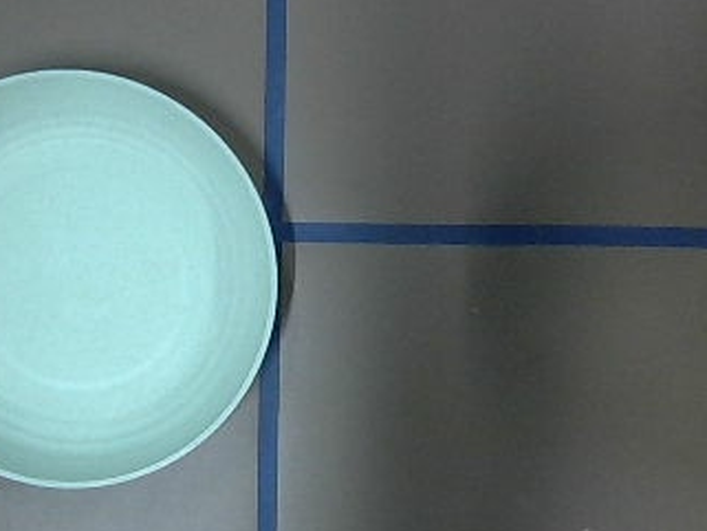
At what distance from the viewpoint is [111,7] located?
49.7 cm

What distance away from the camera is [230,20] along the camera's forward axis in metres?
0.498

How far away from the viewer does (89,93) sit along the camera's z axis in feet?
1.580

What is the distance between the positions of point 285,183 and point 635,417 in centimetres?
20.9

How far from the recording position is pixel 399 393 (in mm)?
513

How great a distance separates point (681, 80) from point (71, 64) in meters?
0.299

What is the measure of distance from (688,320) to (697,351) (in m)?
0.016

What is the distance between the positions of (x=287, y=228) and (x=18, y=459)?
17.5cm

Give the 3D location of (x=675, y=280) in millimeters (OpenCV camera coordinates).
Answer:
(158, 8, 511)

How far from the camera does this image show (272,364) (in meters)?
0.511

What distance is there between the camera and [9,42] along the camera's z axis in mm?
497

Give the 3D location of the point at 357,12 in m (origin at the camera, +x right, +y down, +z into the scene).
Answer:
(0.002, -0.124, 0.499)

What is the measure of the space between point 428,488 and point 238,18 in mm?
252

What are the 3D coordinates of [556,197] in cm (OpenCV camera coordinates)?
(9.9, -3.4, 50.7)

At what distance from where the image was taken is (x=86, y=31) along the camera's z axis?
1.631ft

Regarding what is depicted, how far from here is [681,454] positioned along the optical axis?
0.517 metres

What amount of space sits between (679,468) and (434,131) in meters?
0.208

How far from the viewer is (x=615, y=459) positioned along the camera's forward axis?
51.7cm
